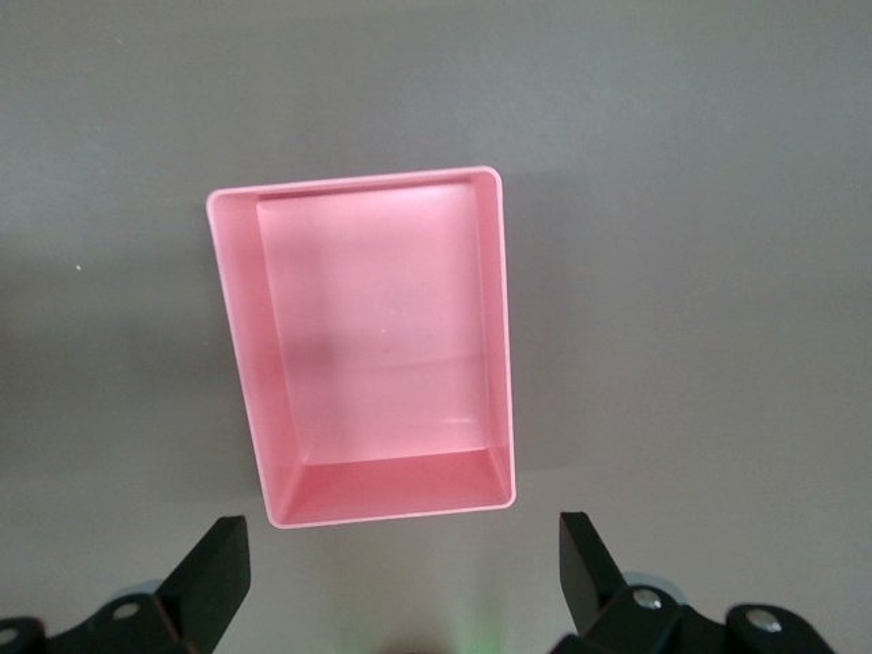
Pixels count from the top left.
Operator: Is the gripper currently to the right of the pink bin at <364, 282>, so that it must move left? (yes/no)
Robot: Yes
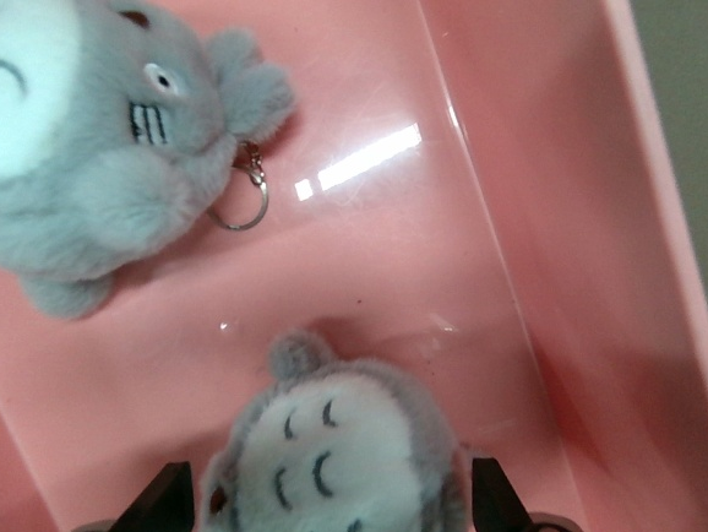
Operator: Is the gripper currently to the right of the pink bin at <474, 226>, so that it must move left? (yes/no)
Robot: No
